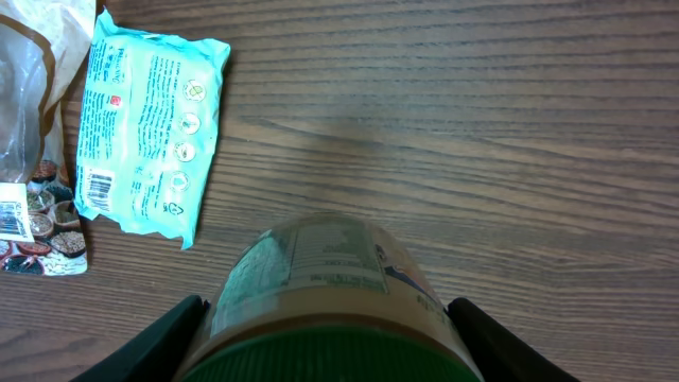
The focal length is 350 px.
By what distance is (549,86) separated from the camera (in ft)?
0.688

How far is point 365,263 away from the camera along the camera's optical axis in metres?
0.079

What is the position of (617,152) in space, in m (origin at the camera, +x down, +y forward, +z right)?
(-0.023, 0.212, 0.175)

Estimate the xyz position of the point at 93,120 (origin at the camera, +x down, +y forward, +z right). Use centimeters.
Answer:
(-4.1, 20.0, -14.3)

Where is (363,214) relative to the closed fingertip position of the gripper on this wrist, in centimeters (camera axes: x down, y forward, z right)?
(-1.8, 13.0, 1.8)

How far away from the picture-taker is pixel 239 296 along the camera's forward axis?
0.073 m

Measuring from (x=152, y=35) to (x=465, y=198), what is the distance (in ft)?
0.698

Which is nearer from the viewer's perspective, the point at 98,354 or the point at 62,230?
the point at 62,230

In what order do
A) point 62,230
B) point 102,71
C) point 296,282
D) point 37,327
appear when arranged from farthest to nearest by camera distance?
point 37,327
point 62,230
point 102,71
point 296,282

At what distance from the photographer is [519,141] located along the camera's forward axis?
0.703ft

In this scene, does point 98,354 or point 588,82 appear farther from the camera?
point 98,354

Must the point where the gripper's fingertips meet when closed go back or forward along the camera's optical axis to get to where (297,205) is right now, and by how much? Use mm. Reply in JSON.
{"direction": "forward", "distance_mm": 131}

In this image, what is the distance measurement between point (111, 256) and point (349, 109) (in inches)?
7.54

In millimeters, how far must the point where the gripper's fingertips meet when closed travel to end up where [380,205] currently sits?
134

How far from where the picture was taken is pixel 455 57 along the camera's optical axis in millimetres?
211

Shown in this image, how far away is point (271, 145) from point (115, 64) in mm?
99

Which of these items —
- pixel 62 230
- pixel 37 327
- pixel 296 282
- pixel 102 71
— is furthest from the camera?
pixel 37 327

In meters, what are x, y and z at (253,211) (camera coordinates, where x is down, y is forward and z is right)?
(0.015, 0.228, -0.055)

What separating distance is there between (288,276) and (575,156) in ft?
0.710

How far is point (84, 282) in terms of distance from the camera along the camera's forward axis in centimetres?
24.0

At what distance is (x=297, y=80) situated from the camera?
0.217 m

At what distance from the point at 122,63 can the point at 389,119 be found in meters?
0.160

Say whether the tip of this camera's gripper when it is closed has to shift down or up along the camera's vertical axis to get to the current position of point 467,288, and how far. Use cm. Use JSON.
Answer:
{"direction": "down", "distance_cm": 3.0}

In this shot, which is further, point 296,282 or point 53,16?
point 53,16

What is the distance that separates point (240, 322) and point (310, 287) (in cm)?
1.4

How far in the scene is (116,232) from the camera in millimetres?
235

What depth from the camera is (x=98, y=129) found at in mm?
201
